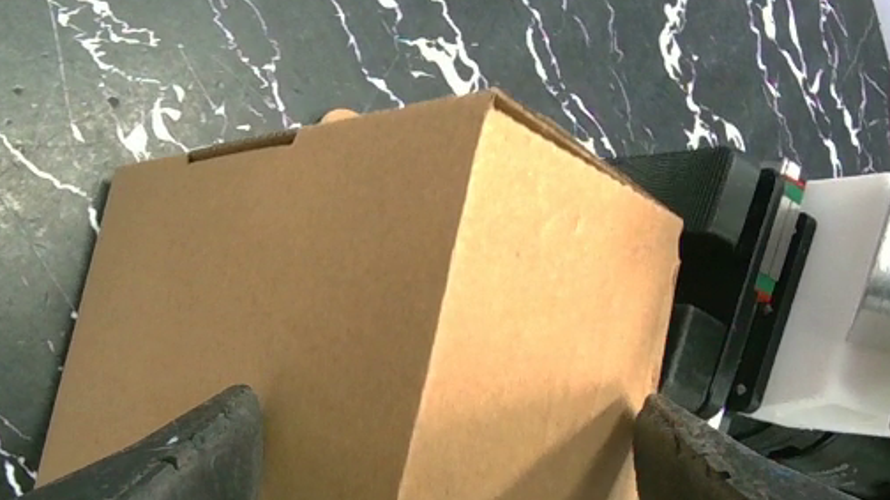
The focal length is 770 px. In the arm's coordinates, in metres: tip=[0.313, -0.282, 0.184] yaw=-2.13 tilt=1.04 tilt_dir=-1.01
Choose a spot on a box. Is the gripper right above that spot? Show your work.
Box: at (401, 264)
Going straight down, the gripper lands at: (182, 356)
Error right in the image ≈ -0.019 m (measured parallel to the ground, though from here the point appears right of the landing spot)
Error up in the image ≈ 0.025 m
Image right, in the arm's axes = (cos(yaw), sin(yaw)) = (cos(-2.13), sin(-2.13)) = (-0.531, -0.848)
Image up, in the arm's axes = (-sin(yaw), cos(yaw)) = (0.848, -0.531)
Move = error right × image right + error up × image up = -0.019 × (-0.531, -0.848) + 0.025 × (0.848, -0.531) = (0.031, 0.003) m
New position = tip + move = (0.313, -0.282) + (0.031, 0.003) = (0.344, -0.279) m
Length of the move = √(0.031² + 0.003²) = 0.031 m
Lined up (within 0.02 m)? 0.031 ≥ 0.02, so no
